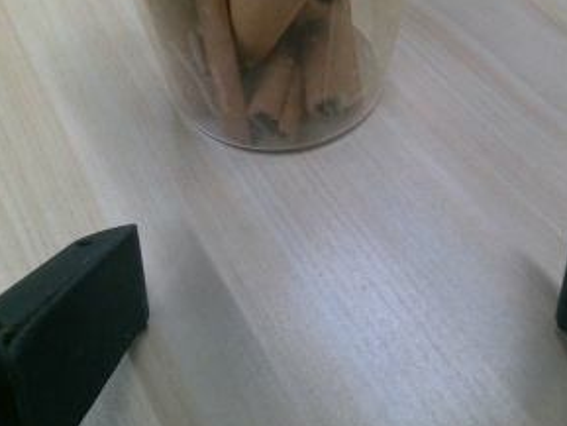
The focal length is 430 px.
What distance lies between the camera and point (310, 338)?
94mm

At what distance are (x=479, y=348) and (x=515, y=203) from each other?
0.129ft

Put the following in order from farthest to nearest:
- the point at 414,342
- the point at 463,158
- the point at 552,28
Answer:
1. the point at 552,28
2. the point at 463,158
3. the point at 414,342

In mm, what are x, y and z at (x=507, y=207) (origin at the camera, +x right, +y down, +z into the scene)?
(57, -1, 105)

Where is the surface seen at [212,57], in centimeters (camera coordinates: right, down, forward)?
(-1.6, -3.5, 9.8)

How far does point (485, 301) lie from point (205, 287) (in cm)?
6.5

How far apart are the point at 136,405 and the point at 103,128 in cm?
7.5

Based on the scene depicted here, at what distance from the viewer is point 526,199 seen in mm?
106

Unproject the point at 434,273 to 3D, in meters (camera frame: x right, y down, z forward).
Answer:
(0.036, 0.014, 0.098)

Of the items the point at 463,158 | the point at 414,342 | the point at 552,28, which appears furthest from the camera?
the point at 552,28

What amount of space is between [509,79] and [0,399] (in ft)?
0.458

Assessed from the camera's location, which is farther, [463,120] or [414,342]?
[463,120]

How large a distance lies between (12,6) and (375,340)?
0.526 feet

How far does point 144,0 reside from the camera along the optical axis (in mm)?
97

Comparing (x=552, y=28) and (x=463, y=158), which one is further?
(x=552, y=28)

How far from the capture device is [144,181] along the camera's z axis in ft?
0.378

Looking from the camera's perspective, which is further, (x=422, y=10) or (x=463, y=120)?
(x=422, y=10)

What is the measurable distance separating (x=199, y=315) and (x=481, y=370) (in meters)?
0.063

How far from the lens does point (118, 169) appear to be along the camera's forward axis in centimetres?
11.8

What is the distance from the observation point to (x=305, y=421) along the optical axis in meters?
0.086

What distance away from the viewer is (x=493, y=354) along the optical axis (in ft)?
0.293

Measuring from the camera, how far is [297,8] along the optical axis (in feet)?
0.285

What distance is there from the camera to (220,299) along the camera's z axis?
9.9 cm
